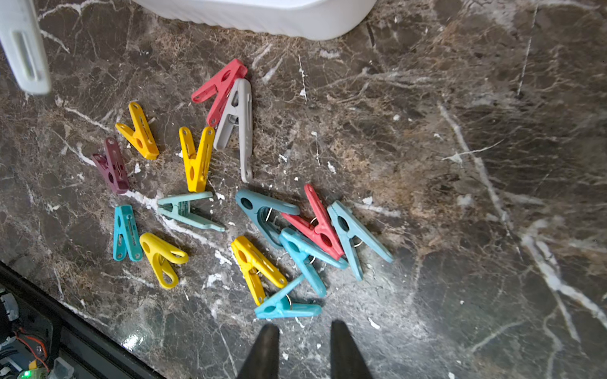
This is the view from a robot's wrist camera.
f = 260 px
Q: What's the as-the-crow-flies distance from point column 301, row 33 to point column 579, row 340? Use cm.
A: 25 cm
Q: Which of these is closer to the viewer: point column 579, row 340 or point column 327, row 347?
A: point column 579, row 340
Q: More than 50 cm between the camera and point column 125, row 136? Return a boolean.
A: false
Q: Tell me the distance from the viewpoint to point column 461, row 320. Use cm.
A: 17 cm
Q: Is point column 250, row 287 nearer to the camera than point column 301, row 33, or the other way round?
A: point column 301, row 33
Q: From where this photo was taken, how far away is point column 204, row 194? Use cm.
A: 23 cm
